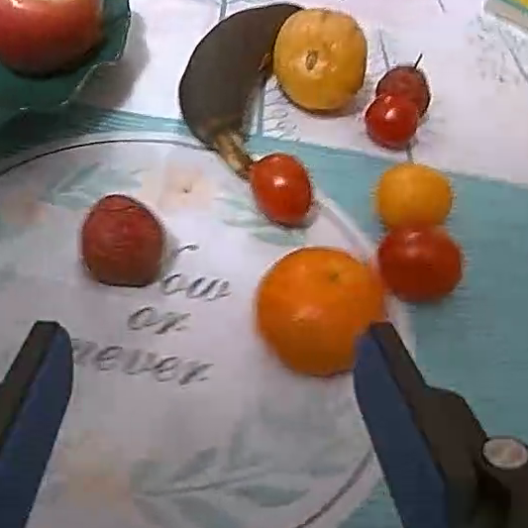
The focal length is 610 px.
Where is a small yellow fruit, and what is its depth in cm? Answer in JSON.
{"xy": [322, 50], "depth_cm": 30.0}
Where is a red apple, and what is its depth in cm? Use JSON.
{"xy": [42, 5], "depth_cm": 27.8}
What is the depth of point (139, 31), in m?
0.366
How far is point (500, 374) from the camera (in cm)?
21.5
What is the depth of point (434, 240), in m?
0.229
